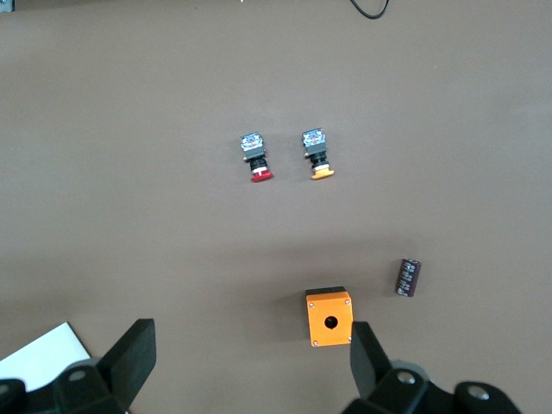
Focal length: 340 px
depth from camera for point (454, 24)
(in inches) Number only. 22.2
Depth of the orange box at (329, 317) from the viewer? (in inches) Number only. 22.0
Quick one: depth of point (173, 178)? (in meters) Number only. 0.597
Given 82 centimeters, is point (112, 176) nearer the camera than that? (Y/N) Y
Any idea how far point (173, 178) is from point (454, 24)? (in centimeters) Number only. 55.3
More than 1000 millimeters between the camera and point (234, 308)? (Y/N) N
